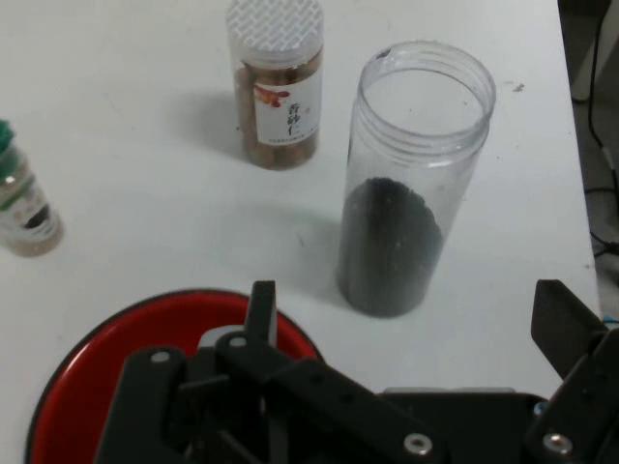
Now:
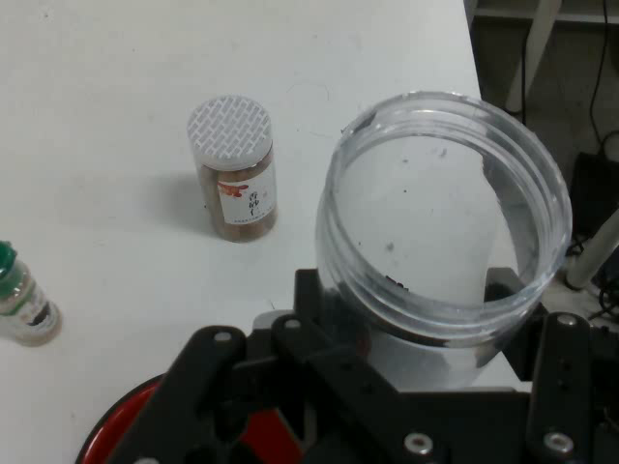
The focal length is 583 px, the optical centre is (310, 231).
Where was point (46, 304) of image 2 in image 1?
[46, 206]
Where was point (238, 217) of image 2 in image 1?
[273, 136]
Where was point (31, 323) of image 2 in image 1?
[25, 225]
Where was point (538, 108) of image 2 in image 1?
[608, 100]
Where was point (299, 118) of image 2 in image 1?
[353, 45]
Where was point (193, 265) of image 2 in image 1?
[217, 189]
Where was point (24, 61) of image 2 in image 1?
out of view
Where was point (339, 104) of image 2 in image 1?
[401, 35]
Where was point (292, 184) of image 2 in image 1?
[338, 114]
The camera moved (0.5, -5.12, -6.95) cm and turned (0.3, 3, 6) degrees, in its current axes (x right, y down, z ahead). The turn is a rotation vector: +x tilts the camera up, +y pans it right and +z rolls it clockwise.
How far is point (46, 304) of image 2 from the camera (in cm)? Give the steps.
In image 1: (46, 206)
Lens distortion: small
Corrected for the turn = (46, 206) rotated by (-0.3, -3, -6) degrees = (7, 239)
Disparity in y = 239 − 304 = -65 px
Pixels from centre = 239 − 231 = 8 px
Depth = (focal length × move down − pixels from centre × move ahead) / disparity = (583 × (-5.12) − 8 × (-6.95)) / (-65) = (-2984.96 − (-55.6)) / (-65) = -2929.36 / (-65) = 45.1 cm
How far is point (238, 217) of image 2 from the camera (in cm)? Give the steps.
In image 1: (273, 136)
Lens distortion: small
Corrected for the turn = (273, 136) rotated by (-0.3, -3, -6) degrees = (233, 145)
Disparity in y = 145 − 217 = -72 px
Pixels from centre = 145 − 231 = -86 px
Depth = (focal length × move down − pixels from centre × move ahead) / disparity = (583 × (-5.12) − (-86) × (-6.95)) / (-72) = (-2984.96 − 597.7) / (-72) = -3582.66 / (-72) = 49.8 cm
